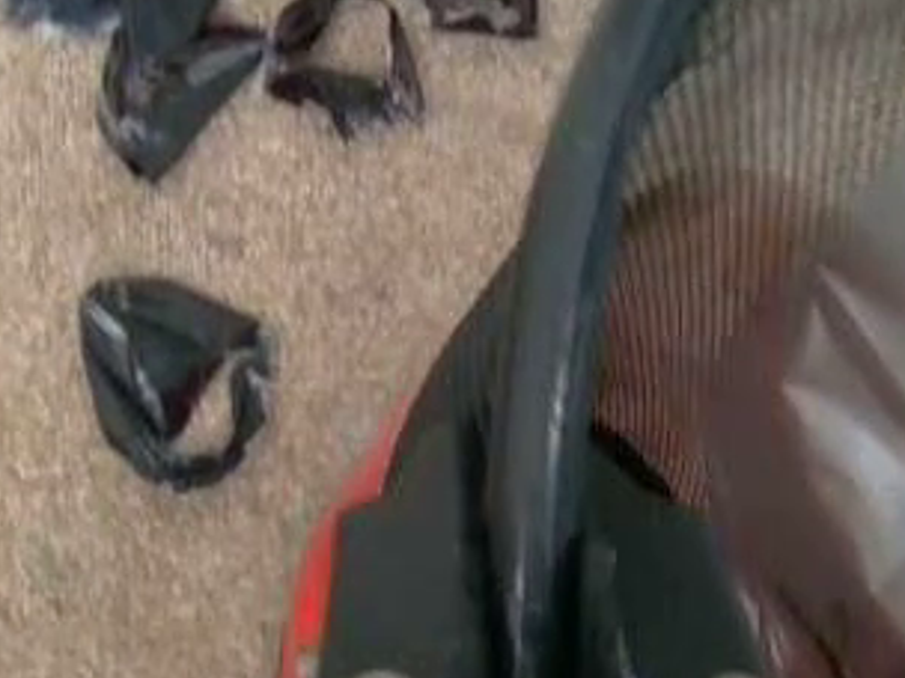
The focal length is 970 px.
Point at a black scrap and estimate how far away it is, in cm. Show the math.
Pixel: (159, 343)
Opposite edges: (90, 383), (269, 383)
Apparent size = 269 - 90 = 179 px
True size ≈ 6.3 cm
Distance from the camera = focal length × true size / apparent size = 970 × 6.3 / 179 = 34.1 cm
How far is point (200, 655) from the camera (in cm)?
33.2
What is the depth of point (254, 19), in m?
0.381
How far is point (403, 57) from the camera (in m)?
0.402
